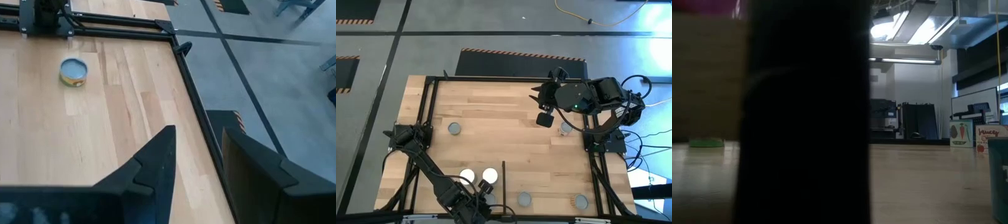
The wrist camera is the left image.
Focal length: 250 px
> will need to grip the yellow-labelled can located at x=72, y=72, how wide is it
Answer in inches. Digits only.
2.4
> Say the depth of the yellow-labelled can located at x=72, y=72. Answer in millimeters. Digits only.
581
